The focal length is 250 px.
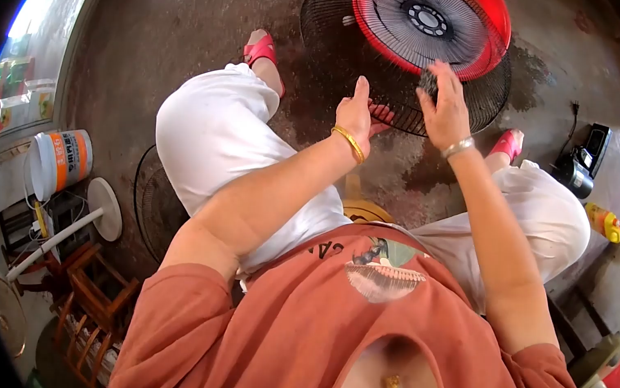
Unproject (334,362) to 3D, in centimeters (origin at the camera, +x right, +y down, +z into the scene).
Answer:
(1.3, 12.4, 15.4)

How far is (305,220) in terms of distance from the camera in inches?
15.51

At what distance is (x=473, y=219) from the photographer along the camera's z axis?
300mm

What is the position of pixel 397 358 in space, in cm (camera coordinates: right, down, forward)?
(7.2, 14.9, 18.0)

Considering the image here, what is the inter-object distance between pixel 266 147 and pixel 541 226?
436mm

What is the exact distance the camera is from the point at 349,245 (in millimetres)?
306

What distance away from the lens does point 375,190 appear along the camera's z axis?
75.7 cm

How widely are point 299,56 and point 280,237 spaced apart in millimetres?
547

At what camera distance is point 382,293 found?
23.2cm

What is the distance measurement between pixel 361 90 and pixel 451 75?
0.143 m

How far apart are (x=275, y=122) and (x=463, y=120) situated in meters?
0.553

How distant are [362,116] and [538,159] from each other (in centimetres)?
76.1

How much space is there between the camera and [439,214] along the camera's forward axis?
2.408 feet

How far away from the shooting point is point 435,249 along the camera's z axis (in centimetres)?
39.6

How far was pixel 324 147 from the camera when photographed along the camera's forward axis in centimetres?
31.1

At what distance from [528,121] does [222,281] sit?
940 mm

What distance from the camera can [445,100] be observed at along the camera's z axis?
0.299 m

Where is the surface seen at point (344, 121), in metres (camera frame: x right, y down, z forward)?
(0.045, -0.098, 0.329)
